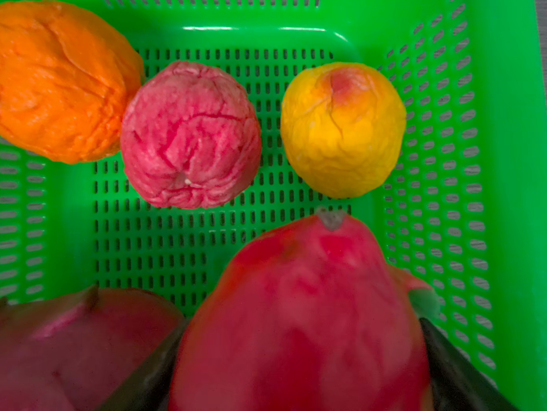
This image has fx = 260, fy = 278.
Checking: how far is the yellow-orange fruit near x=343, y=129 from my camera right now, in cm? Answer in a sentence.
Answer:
The camera sees the yellow-orange fruit near x=343, y=129 at a depth of 11.5 cm.
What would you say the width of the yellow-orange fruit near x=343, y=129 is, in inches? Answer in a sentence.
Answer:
The width across the yellow-orange fruit near x=343, y=129 works out to 2.5 in.
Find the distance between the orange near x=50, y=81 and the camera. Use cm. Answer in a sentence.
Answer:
Along the camera's viewing axis, the orange near x=50, y=81 is 11.1 cm out.
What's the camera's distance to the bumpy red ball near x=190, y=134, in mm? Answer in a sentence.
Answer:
The distance between the lens and the bumpy red ball near x=190, y=134 is 111 mm.
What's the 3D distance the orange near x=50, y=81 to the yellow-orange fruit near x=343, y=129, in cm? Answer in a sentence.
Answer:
The actual distance between the orange near x=50, y=81 and the yellow-orange fruit near x=343, y=129 is close to 12.6 cm.
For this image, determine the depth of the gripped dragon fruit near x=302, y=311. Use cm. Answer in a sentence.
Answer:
From where the picture was taken, the gripped dragon fruit near x=302, y=311 is about 6.2 cm away.
